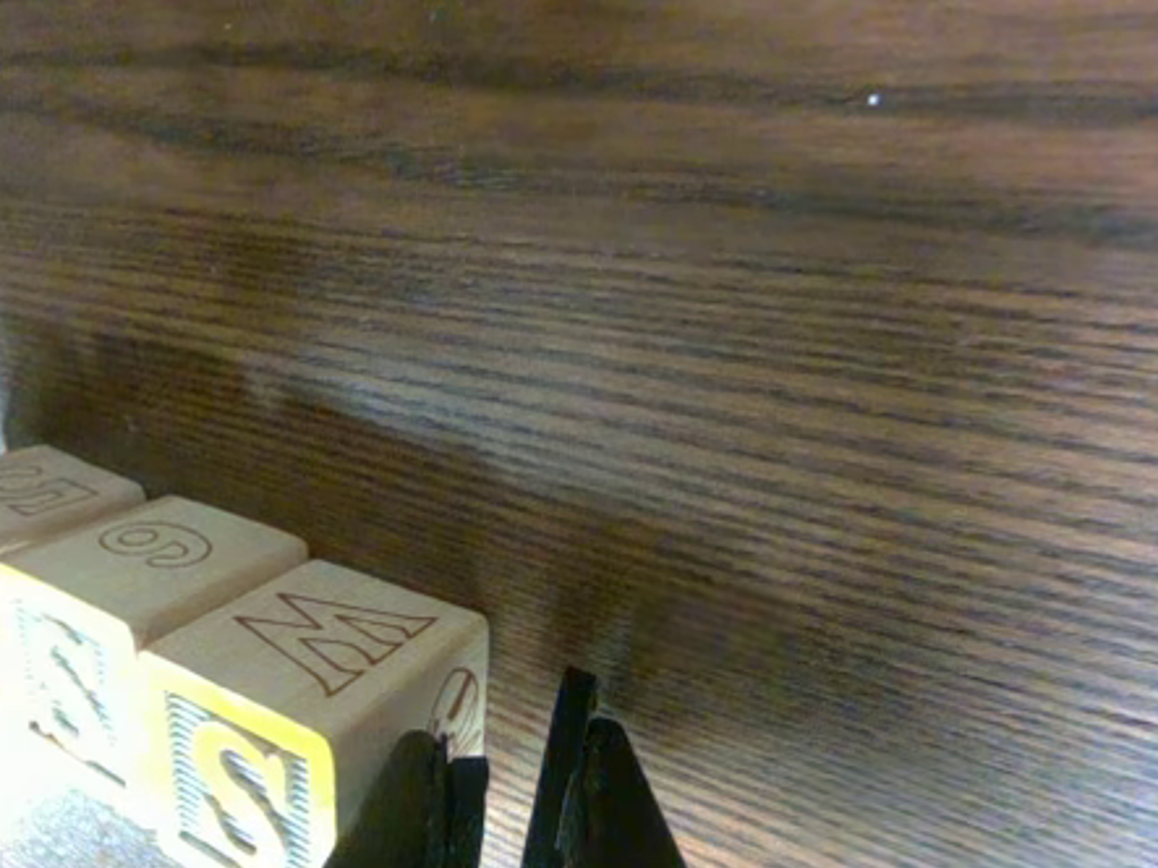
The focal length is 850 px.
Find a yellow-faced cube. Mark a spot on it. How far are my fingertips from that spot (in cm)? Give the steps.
Where the fingertips would meet: at (453, 779), depth ≈ 9.5 cm
Yellow-faced cube: at (333, 665), depth ≈ 9.5 cm
Forward = object depth − fingertip depth = 9.5 − 9.5 = 0.0 cm
Right of the fingertips ≈ -1.3 cm
Down from the fingertips ≈ -1.3 cm
Total distance = √(forward² + right² + down²) = √(0.0² + (-1.3)² + (-1.3)²) = 1.8 cm
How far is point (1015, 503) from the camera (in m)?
0.07
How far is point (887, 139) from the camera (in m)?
0.07
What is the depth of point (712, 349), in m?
0.08
